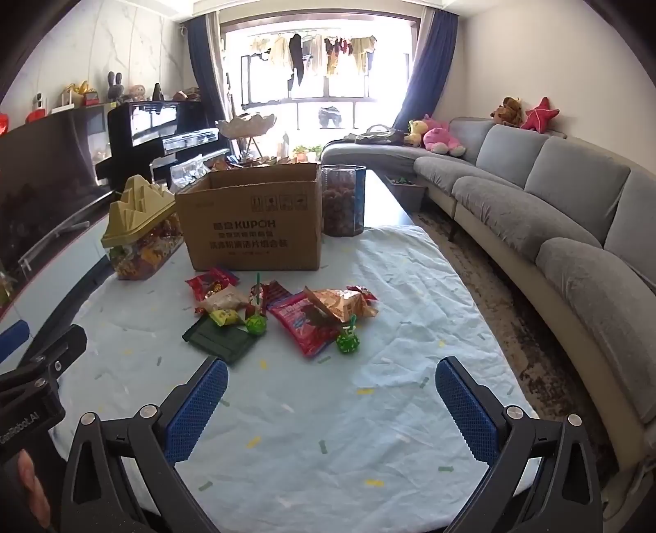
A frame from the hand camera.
The depth at the spot at (373, 226) is 53.8 centimetres.
The depth at the spot at (510, 397) is 20.5 centimetres.
The depth at the spot at (294, 102) is 342.1 centimetres.
The depth at the spot at (315, 102) is 345.6 centimetres.
